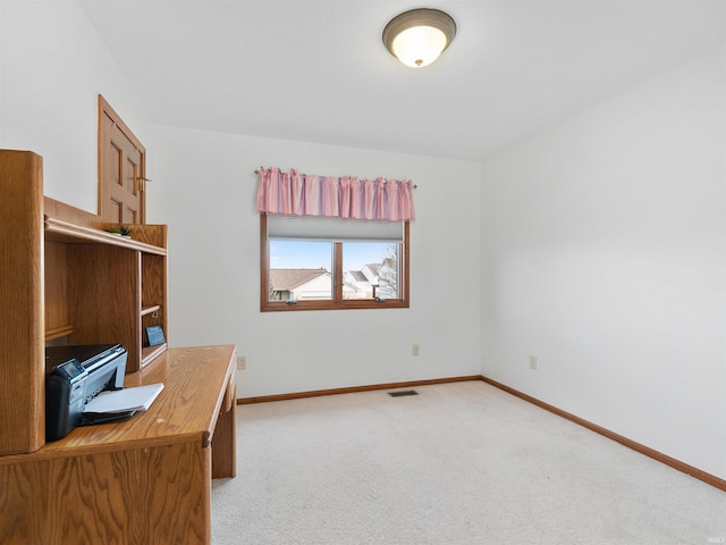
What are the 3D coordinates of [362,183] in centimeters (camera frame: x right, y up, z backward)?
(-1, 91, -353)

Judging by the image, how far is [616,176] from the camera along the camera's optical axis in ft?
8.27

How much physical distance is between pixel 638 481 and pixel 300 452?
80.9 inches

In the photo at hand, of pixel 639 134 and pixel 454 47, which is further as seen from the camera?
pixel 639 134

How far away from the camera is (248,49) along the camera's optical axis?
2012mm

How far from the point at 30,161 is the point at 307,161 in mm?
2742

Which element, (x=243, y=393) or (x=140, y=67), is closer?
(x=140, y=67)

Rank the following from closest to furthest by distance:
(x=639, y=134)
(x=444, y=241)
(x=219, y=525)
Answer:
1. (x=219, y=525)
2. (x=639, y=134)
3. (x=444, y=241)

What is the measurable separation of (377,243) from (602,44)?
2.34m

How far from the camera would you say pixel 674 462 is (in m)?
2.15

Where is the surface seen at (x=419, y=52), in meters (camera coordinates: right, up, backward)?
(0.30, 1.18, -1.85)

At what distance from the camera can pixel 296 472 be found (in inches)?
82.0

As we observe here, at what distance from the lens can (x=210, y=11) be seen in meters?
1.73

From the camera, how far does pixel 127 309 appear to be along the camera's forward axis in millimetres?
1505

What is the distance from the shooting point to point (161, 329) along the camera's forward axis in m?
2.03

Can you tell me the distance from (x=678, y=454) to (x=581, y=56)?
8.25 ft

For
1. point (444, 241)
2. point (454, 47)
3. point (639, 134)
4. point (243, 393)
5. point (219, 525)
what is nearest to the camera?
point (219, 525)

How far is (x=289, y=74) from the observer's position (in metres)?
2.26

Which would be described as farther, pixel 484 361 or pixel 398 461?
pixel 484 361

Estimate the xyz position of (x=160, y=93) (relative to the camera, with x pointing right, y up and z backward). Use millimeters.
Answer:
(-1471, 1298, -2496)

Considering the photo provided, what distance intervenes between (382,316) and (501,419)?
1441 millimetres

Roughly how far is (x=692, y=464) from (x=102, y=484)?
2.97m

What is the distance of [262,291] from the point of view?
327 centimetres
